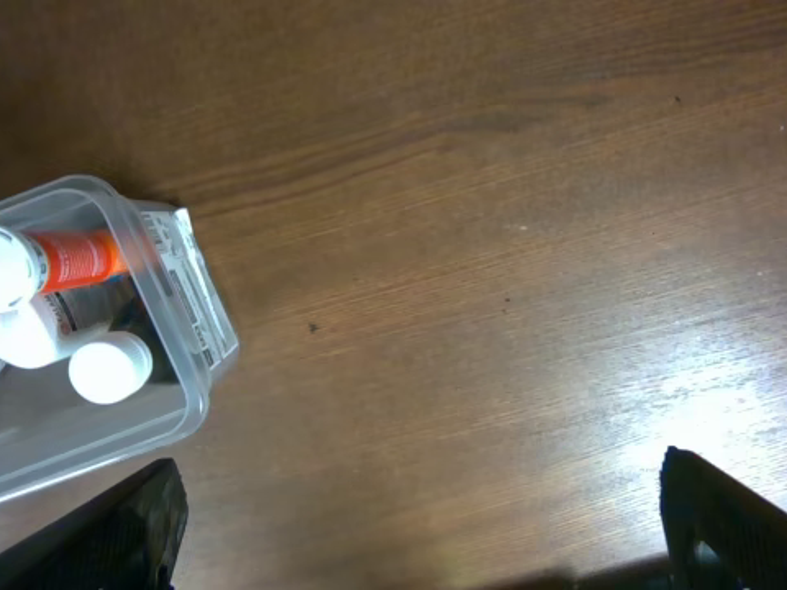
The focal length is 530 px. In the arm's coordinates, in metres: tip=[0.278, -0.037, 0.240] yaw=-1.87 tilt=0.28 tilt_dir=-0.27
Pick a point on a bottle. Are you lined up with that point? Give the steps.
Bottle: pixel (5, 264)
Spot straight below the gripper: (405, 288)
Error right in the image ≈ -0.153 m
Error up in the image ≈ 0.029 m
Image right, in the arm's axes = (cos(yaw), sin(yaw)) = (cos(-1.87), sin(-1.87)) = (-0.295, -0.956)
Image up, in the arm's axes = (-sin(yaw), cos(yaw)) = (0.956, -0.295)
Move = error right * image right + error up * image up = -0.153 * (-0.295, -0.956) + 0.029 * (0.956, -0.295) = (0.073, 0.138) m
Goal = tip + move = (0.278, -0.037) + (0.073, 0.138) = (0.351, 0.101) m
Distance to move = sqrt(0.073^2 + 0.138^2) = 0.156 m
Lined up (within 0.02 m)? 0.156 >= 0.02, so no
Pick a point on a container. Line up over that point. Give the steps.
Container: pixel (38, 436)
Spot straight below the gripper: (405, 288)
Error right in the image ≈ -0.255 m
Error up in the image ≈ -0.105 m
Image right, in the arm's axes = (cos(yaw), sin(yaw)) = (cos(-1.87), sin(-1.87)) = (-0.295, -0.956)
Image up, in the arm's axes = (-sin(yaw), cos(yaw)) = (0.956, -0.295)
Move = error right * image right + error up * image up = -0.255 * (-0.295, -0.956) + (-0.105) * (0.956, -0.295) = (-0.025, 0.275) m
Goal = tip + move = (0.278, -0.037) + (-0.025, 0.275) = (0.253, 0.238) m
Distance to move = sqrt((-0.025)^2 + 0.275^2) = 0.276 m
Lined up already (within 0.02 m)? 0.276 >= 0.02, so no
